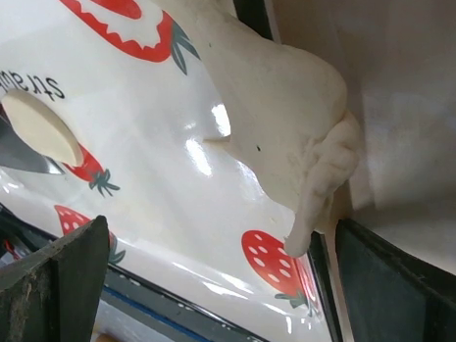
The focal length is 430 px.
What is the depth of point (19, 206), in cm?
39.2
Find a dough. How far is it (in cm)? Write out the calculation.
Position in the image: (38, 124)
Edge pixels: (6, 94), (77, 165)
Size in pixels = sqrt((77 - 6)^2 + (165 - 94)^2) = 100 px
Actual size: about 5.0 cm
Distance = focal length * actual size / size in pixels = 430 * 5.0 / 100 = 21.5 cm
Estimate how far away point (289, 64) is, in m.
0.08
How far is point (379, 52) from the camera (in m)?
0.09
